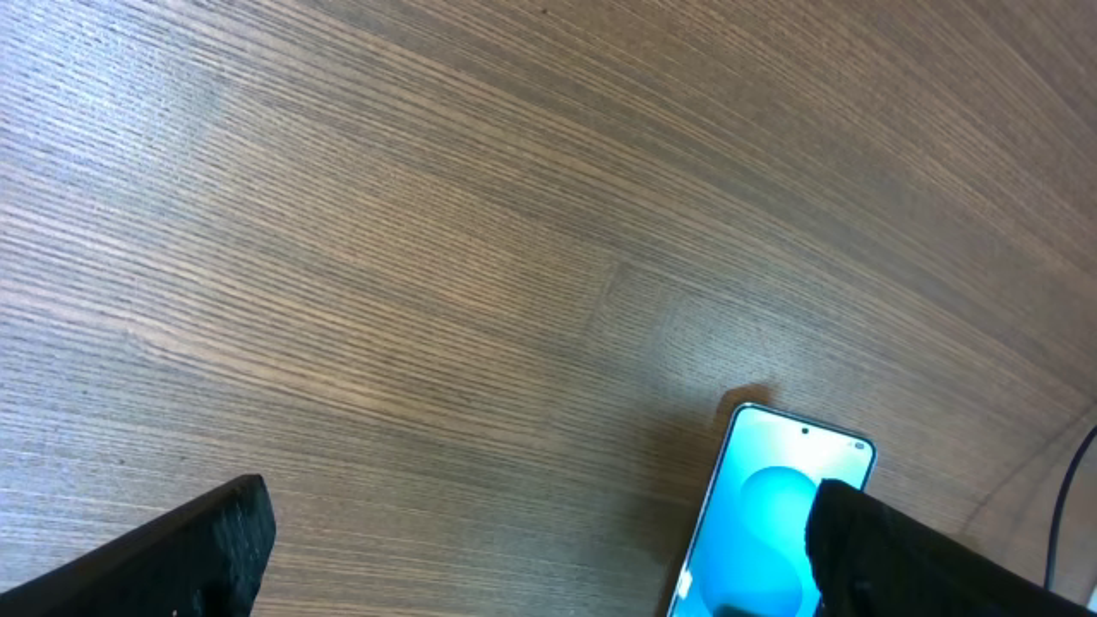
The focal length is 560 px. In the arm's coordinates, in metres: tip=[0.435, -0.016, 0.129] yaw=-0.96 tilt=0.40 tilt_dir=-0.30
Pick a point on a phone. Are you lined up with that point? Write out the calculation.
Phone: at (744, 576)
Where the gripper would land: (436, 320)
Offset right in the picture ≈ 0.154 m
Offset up in the picture ≈ -0.147 m
Picture right, in the arm's axes = (cos(yaw), sin(yaw)) = (cos(-0.96), sin(-0.96)) = (0.574, -0.819)
Picture up, in the arm's axes = (-sin(yaw), cos(yaw)) = (0.819, 0.574)
Move = offset right × picture right + offset up × picture up = 0.154 × (0.574, -0.819) + (-0.147) × (0.819, 0.574) = (-0.032, -0.211) m
New position = tip + move = (0.435, -0.016) + (-0.032, -0.211) = (0.403, -0.227) m
Length of the move = √((-0.032)² + (-0.211)²) = 0.213 m
Lined up (within 0.02 m)? 0.213 ≥ 0.02, so no
